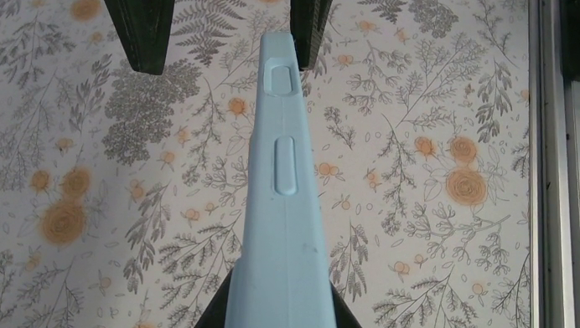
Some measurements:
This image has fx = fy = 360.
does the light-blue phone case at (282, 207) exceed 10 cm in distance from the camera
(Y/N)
N
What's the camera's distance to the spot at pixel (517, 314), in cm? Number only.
32.7
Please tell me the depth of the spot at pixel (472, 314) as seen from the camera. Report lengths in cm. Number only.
32.6
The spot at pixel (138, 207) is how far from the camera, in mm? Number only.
355
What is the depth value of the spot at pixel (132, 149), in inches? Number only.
14.8
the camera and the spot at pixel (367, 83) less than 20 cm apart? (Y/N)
N
